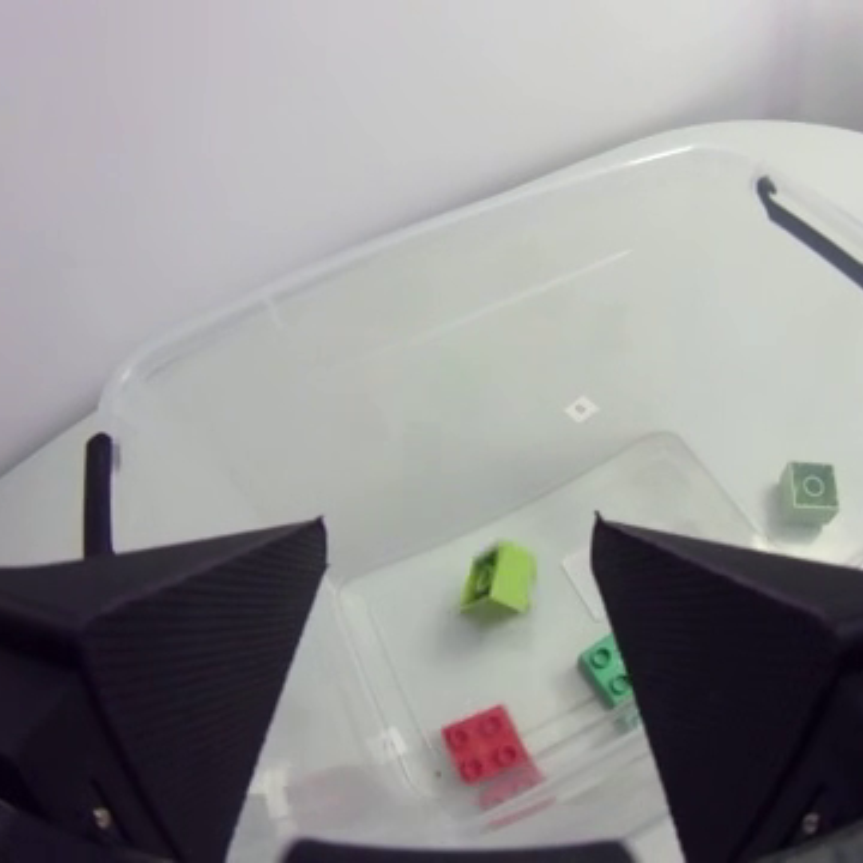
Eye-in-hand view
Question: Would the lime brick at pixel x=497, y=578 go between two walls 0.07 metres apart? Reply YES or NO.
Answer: YES

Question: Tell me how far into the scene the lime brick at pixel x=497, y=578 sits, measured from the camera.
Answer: approximately 24.7 centimetres

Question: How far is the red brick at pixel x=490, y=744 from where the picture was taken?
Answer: approximately 20.6 centimetres

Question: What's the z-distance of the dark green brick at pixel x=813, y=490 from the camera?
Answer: approximately 26.0 centimetres

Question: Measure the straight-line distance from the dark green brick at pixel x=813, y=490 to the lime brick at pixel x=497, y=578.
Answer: approximately 18.9 centimetres

